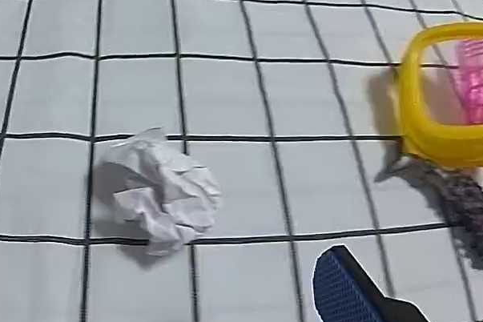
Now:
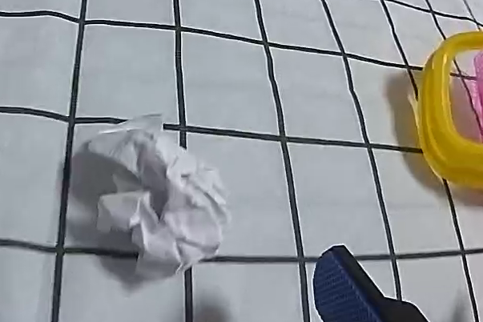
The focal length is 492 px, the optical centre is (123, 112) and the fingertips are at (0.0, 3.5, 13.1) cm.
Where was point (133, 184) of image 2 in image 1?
[139, 183]
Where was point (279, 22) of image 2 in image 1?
[268, 40]
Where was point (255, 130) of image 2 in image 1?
[248, 134]
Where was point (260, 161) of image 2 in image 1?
[253, 159]
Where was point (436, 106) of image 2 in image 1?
[411, 97]
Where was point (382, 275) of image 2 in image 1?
[369, 251]
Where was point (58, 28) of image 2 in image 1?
[77, 66]
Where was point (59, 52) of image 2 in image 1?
[79, 86]
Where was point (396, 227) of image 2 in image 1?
[380, 206]
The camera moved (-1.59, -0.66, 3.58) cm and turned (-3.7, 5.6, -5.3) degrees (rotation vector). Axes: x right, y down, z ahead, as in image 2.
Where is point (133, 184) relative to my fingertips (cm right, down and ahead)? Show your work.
Match in image 1: (139, 183)
Lens distortion: small
Without the rotation = (139, 183) rotated by (3.7, -5.6, 5.3) degrees = (86, 150)
Shift in x = 86 − 133 = -47 px
Pixels from centre = 86 − 123 = -37 px
Depth = (focal length × move right − pixels from centre × move ahead) ÷ shift = (492 × (-1.59) − (-37) × 3.58) ÷ (-47) = (-782.28 − (-132.46)) ÷ (-47) = -649.82 ÷ (-47) = 13.8 cm
Right of the camera = (x − centre x) × depth ÷ focal length = (133 − 123) × 13.8 ÷ 492 = 0.3 cm
Down from the camera = (y − centre y) × depth ÷ focal length = (184 − 112) × 13.8 ÷ 492 = 2.0 cm
From the fingertips = (right, down, depth) − fingertips = (0.3, 2.0, 13.8) − (0.0, 3.5, 13.1) = (0.3, -1.5, 0.7) cm
Between the fingers? maybe
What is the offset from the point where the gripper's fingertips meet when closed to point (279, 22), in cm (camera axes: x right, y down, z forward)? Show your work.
Match in image 1: (268, 40)
Lens distortion: small
Without the rotation = (268, 40) rotated by (3.7, -5.6, 5.3) degrees = (226, 21)
Shift in x = 226 − 279 = -53 px
Pixels from centre = 226 − 123 = 103 px
Depth = (focal length × move right − pixels from centre × move ahead) ÷ shift = (492 × (-1.59) − 103 × 3.58) ÷ (-53) = (-782.28 − 368.74) ÷ (-53) = -1151.02 ÷ (-53) = 21.7 cm
Right of the camera ≈ 7.2 cm
Down from the camera ≈ -4.2 cm
From the fingertips = (right, down, depth) − fingertips = (7.2, -4.2, 21.7) − (0.0, 3.5, 13.1) = (7.2, -7.7, 8.6) cm
Between the fingers? no
